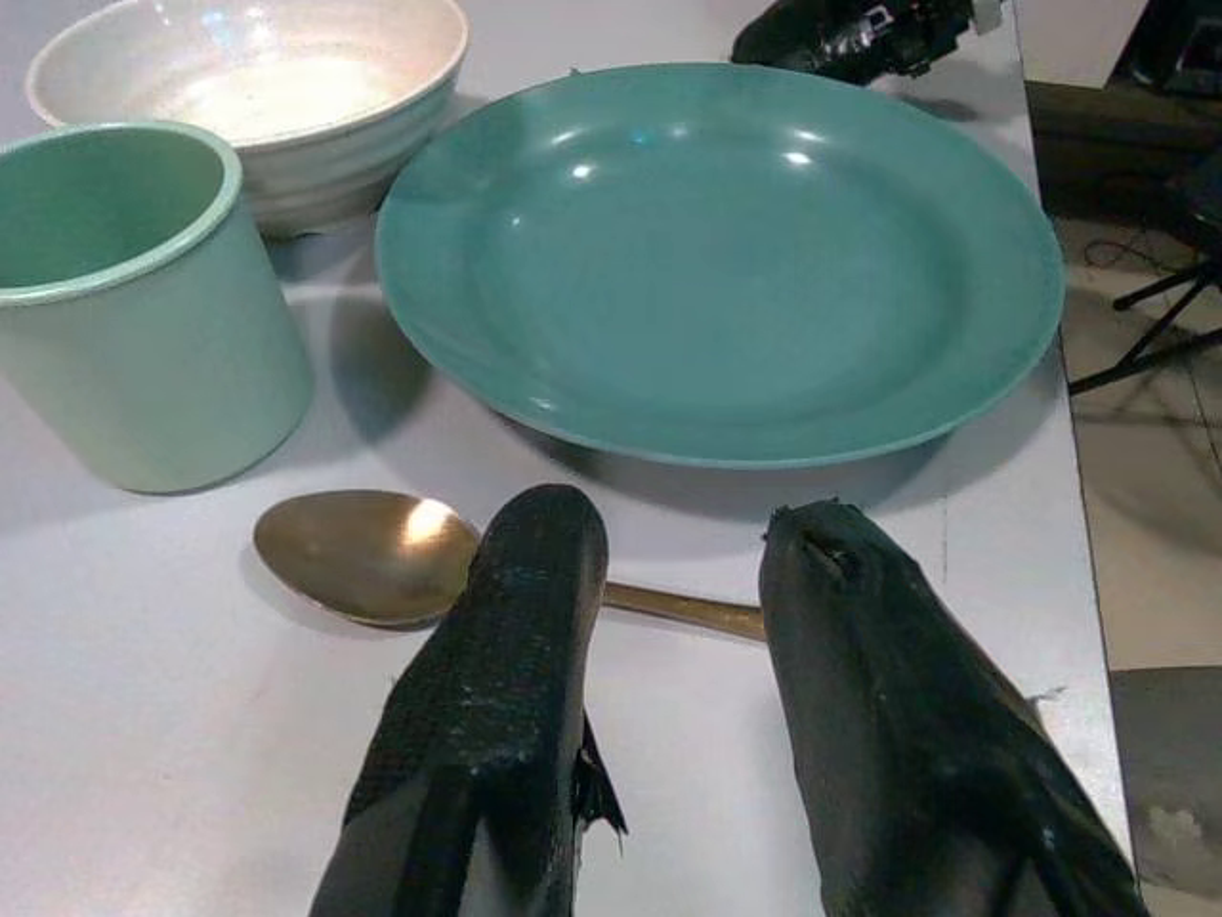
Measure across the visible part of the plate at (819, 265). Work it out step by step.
True size ≈ 22.7 cm
Opposite edges: (377, 265), (1060, 265)
Size in the image = 1060 − 377 = 683 px
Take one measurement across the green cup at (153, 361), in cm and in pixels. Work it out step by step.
True size ≈ 11.0 cm
Opposite edges: (71, 128), (198, 487)
Size in the image = √((198 − 71)² + (487 − 128)²) = 381 px
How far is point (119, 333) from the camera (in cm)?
19.4
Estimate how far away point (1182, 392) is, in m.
1.19
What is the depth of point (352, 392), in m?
0.27
